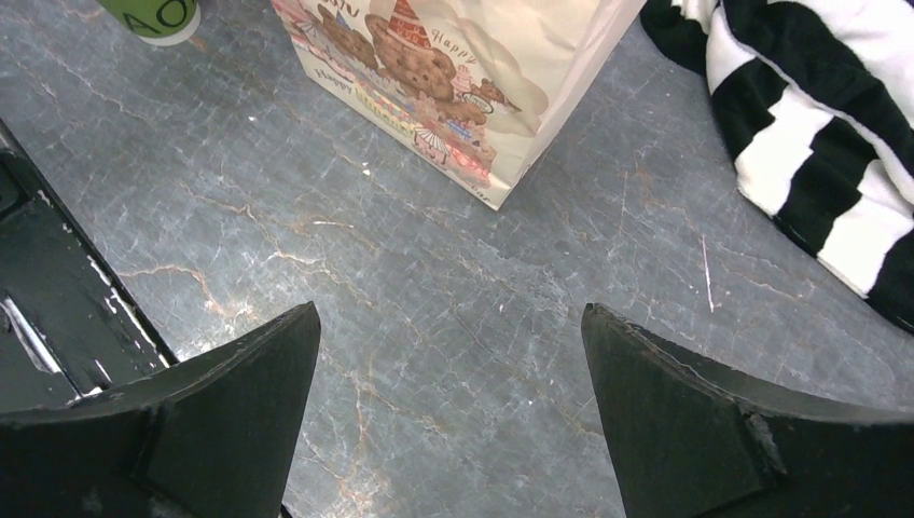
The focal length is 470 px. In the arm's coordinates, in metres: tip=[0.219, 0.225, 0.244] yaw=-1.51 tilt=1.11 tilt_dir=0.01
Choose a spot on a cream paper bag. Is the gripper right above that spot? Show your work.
Cream paper bag: pixel (465, 72)
Where the gripper would land: (426, 345)
Offset right in the picture ≈ 0.013 m
Offset up in the picture ≈ 0.134 m
Picture right, in the arm's axes = (cos(yaw), sin(yaw)) = (cos(-1.51), sin(-1.51)) = (0.061, -0.998)
Picture up, in the arm's axes = (-sin(yaw), cos(yaw)) = (0.998, 0.061)
Move = offset right × picture right + offset up × picture up = 0.013 × (0.061, -0.998) + 0.134 × (0.998, 0.061) = (0.135, -0.005) m
Goal = tip + move = (0.219, 0.225) + (0.135, -0.005) = (0.354, 0.220) m
Length of the move = √(0.135² + (-0.005)²) = 0.135 m
Lined up (within 0.02 m)? 0.135 ≥ 0.02, so no
